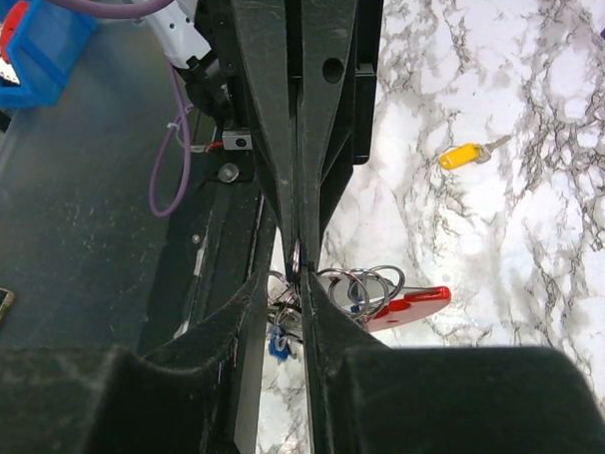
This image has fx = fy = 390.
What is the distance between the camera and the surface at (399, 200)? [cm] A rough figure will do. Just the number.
47

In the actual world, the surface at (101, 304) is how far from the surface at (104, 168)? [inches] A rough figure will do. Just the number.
9

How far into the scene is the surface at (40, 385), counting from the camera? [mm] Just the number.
32

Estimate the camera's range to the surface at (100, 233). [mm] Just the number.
557

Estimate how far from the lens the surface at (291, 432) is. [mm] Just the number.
403

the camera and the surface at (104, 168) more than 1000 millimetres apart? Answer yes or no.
no

